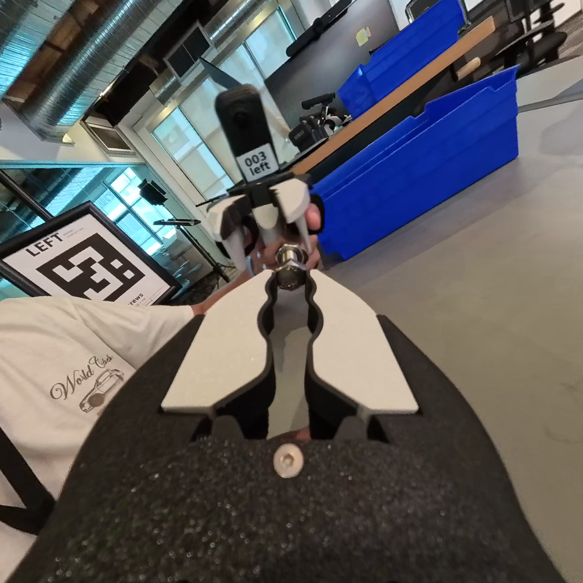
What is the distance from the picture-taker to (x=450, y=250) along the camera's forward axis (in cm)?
26.8

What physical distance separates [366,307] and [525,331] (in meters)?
0.14

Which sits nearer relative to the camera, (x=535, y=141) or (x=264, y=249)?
(x=264, y=249)

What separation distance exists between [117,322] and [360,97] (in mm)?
887

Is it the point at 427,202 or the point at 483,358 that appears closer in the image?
the point at 483,358

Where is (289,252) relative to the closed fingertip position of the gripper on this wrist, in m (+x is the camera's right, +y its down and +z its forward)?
(0.000, -0.013, 0.001)

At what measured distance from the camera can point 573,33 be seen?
3.16 m

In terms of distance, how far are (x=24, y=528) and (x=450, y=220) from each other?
0.55 m

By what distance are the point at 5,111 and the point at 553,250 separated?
4.35 metres

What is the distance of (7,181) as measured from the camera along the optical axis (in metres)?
1.21

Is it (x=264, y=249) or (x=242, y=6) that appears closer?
(x=264, y=249)

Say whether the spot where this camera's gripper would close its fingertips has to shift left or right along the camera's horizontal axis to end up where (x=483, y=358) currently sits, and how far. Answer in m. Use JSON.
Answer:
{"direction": "right", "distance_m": 0.130}

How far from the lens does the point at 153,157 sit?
446.2 centimetres

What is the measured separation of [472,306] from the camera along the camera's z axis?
19.9cm

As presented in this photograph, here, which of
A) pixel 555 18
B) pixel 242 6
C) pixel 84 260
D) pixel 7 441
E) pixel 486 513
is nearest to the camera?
pixel 486 513

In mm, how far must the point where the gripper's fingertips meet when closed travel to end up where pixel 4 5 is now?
3255

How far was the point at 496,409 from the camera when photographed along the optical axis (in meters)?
0.14

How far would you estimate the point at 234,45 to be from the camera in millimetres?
3828

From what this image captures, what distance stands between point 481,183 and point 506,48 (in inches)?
61.25

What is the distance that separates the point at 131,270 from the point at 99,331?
1.013 ft

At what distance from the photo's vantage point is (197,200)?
4.89 meters

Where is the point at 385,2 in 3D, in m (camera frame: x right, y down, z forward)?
(1.113, -3.435, 2.905)

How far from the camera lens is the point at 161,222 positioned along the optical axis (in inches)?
79.27

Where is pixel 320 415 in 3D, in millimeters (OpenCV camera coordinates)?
(9, 38, 75)

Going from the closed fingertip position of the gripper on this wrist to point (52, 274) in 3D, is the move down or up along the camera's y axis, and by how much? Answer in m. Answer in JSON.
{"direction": "up", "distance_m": 0.028}

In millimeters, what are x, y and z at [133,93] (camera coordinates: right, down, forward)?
(-2411, -3013, 3731)

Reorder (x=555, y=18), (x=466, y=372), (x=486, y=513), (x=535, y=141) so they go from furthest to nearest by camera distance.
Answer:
(x=555, y=18), (x=535, y=141), (x=466, y=372), (x=486, y=513)
